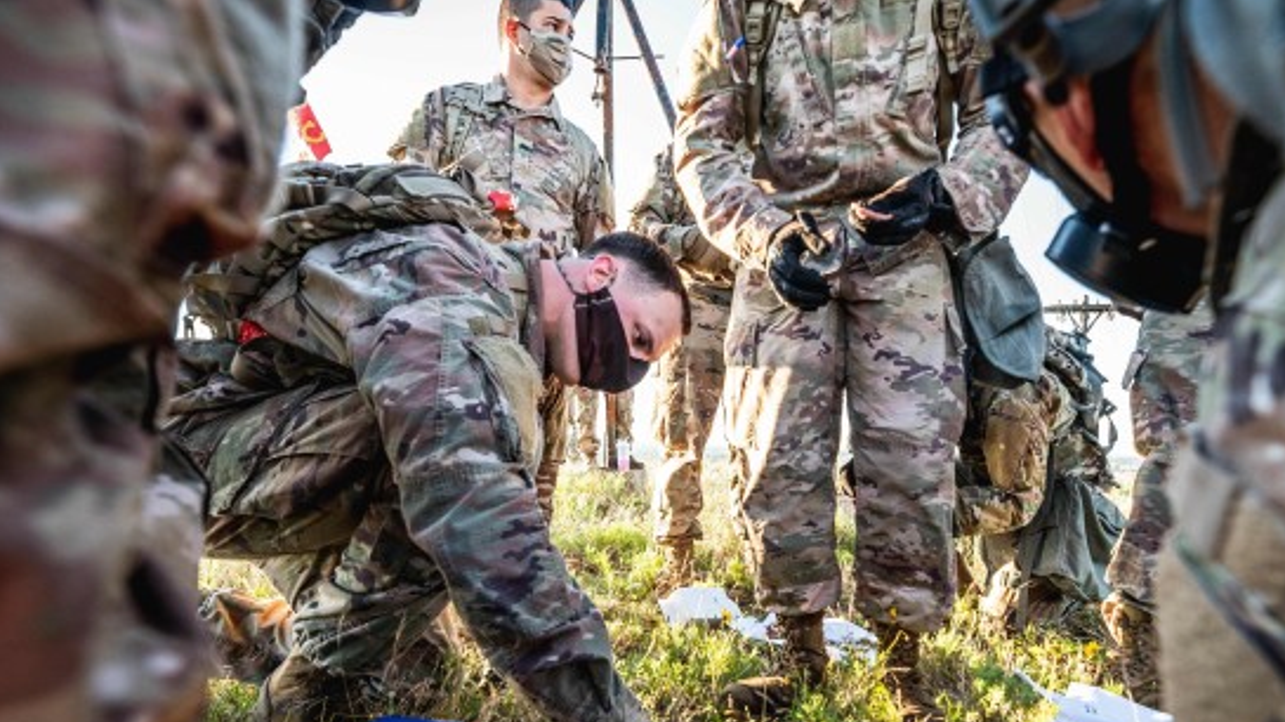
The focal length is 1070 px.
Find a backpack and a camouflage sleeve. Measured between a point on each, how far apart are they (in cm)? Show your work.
Backpack: at (324, 222), depth ~ 160.4 cm
Camouflage sleeve: at (489, 522), depth ~ 128.4 cm
Gap across the image ~ 51.8 cm
Depth gap = 160.4 - 128.4 = 32.0 cm
Total distance = sqrt(gap across the image**2 + depth gap**2) = sqrt(51.8**2 + 32.0**2) = 60.9 cm
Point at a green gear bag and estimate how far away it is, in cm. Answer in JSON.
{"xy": [998, 314], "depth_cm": 203.8}
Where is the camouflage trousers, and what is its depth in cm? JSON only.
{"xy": [885, 418], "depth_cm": 194.6}
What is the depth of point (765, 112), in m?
2.16
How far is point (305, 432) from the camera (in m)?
1.64
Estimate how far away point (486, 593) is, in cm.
126.0
